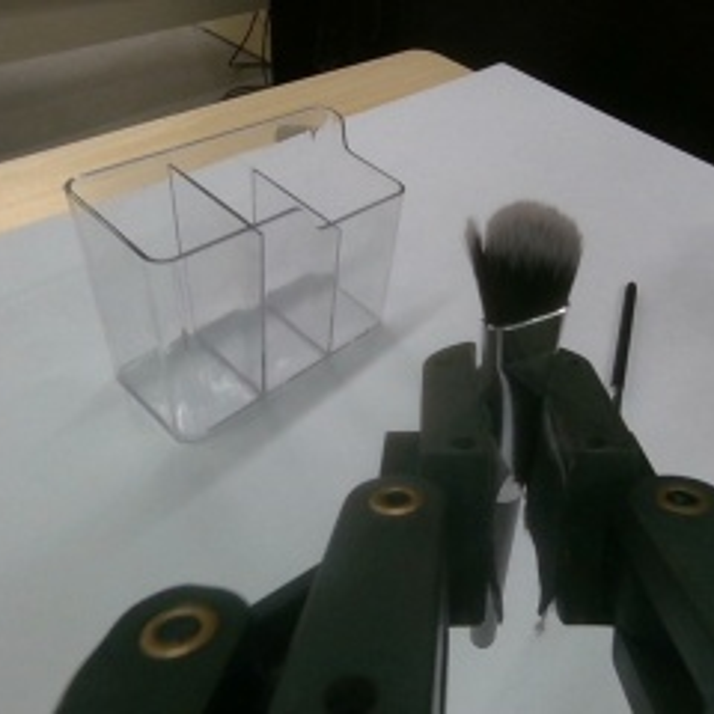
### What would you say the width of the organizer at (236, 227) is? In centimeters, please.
Roughly 13.0 cm

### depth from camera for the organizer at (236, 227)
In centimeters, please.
Roughly 24.7 cm

